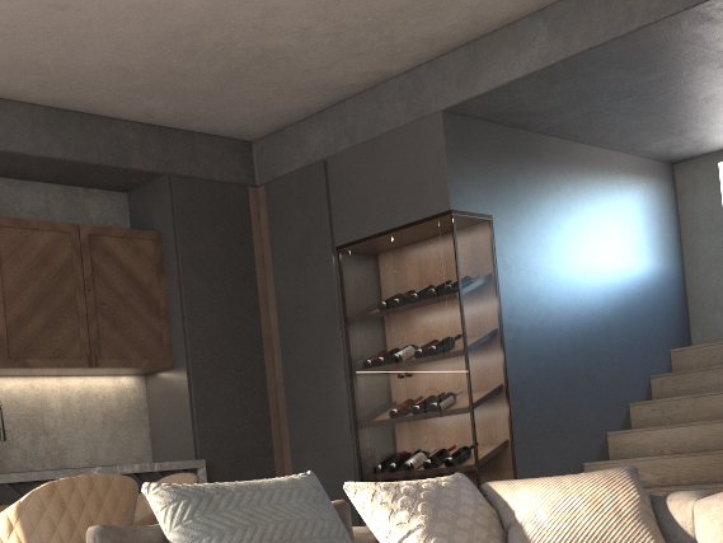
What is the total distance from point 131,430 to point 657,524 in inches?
181

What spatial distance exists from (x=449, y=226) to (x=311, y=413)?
1609 mm

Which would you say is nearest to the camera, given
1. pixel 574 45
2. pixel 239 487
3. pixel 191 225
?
pixel 239 487

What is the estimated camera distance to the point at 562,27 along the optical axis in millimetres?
5923

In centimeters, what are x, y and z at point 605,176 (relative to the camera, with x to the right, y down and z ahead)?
(161, -62, 753)

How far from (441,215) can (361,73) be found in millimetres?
956

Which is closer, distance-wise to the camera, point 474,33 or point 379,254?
point 474,33

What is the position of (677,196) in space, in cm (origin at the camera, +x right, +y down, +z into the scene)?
(226, -53, 810)

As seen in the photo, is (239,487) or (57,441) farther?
(57,441)

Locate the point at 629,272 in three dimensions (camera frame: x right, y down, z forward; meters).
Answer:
(1.79, 0.00, 7.52)

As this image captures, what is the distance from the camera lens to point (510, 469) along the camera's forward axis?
6352mm

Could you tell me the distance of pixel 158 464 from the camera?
6662 mm

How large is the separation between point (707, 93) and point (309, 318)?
2.75 metres

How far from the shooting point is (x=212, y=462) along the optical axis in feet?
23.1

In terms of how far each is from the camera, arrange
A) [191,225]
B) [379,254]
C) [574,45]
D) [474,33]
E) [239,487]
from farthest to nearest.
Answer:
1. [191,225]
2. [379,254]
3. [474,33]
4. [574,45]
5. [239,487]

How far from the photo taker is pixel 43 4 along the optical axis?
5.54m

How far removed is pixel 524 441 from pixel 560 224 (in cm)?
145

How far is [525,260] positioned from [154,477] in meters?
2.57

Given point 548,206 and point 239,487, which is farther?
point 548,206

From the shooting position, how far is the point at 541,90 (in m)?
6.35

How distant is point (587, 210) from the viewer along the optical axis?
7323 millimetres

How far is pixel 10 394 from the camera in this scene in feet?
22.3

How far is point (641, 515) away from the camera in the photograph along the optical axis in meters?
3.29
